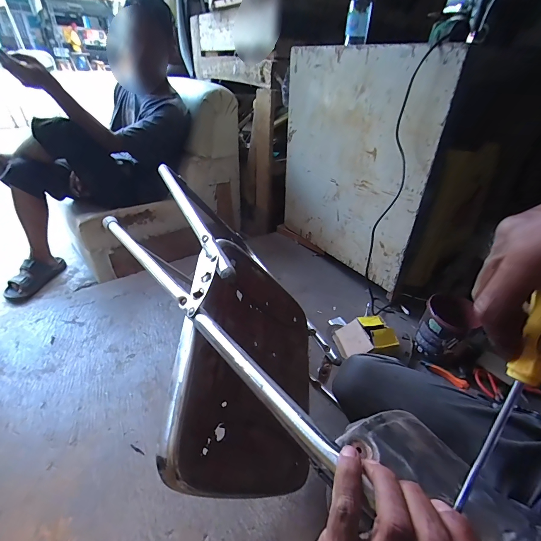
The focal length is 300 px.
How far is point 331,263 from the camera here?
3.926 feet

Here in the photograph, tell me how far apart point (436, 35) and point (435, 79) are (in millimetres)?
209

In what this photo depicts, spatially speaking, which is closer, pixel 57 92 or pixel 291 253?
pixel 57 92

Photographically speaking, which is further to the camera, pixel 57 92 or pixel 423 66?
pixel 57 92

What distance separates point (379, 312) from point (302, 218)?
0.483 metres

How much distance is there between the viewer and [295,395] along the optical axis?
0.628 metres

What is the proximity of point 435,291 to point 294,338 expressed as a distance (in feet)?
2.255

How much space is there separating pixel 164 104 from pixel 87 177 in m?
0.393

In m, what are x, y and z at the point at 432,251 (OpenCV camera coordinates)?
(0.582, -0.068, 1.094)

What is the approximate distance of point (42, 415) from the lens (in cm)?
68.5

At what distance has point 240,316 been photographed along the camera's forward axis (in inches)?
20.58

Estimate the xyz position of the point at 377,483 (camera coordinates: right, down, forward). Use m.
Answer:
(0.073, 0.144, 0.206)

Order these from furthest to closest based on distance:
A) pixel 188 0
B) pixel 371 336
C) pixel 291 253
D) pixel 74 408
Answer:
pixel 188 0
pixel 291 253
pixel 371 336
pixel 74 408

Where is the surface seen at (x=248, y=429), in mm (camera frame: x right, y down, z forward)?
(-33, 238, 454)

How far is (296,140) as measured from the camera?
111.7 cm

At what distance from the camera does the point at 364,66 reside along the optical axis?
2.567 ft

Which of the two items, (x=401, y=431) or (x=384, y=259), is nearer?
(x=401, y=431)

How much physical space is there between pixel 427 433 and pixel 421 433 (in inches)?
0.63

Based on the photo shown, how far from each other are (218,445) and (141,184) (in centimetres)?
111.9

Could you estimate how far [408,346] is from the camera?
0.902 metres

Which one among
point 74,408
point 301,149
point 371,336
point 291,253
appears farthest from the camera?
point 291,253

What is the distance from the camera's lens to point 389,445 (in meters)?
0.271

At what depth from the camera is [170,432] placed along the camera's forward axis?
0.354m
